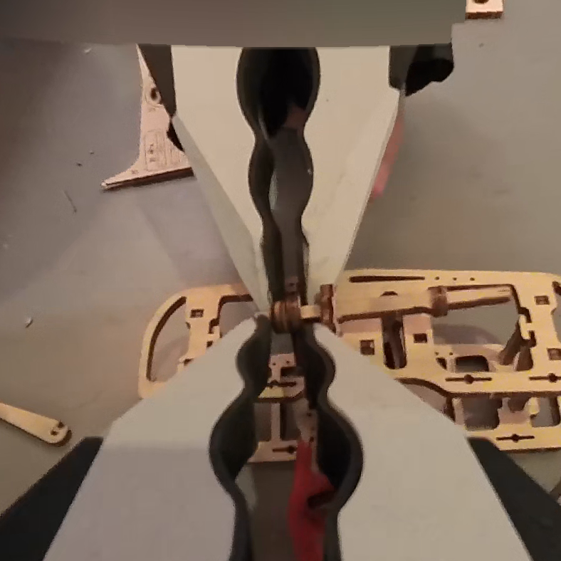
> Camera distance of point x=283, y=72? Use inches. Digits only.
7.7
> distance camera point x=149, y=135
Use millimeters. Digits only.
291
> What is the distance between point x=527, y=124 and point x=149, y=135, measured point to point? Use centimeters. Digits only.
17.3
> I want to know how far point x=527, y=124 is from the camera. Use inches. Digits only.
10.7
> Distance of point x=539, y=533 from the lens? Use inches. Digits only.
2.8
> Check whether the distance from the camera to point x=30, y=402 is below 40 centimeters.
yep
